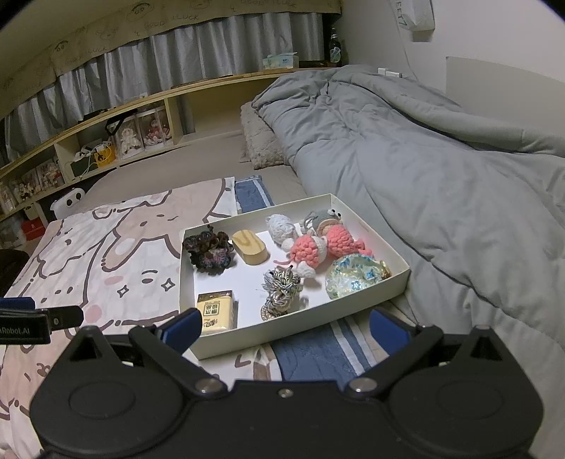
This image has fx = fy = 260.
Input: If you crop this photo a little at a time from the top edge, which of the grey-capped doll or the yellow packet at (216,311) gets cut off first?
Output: the grey-capped doll
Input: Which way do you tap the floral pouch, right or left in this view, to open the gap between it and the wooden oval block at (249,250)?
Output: right
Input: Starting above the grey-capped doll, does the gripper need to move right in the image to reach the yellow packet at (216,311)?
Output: no
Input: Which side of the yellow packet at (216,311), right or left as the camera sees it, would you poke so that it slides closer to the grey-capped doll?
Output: left
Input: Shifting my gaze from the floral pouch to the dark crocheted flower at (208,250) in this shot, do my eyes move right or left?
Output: left
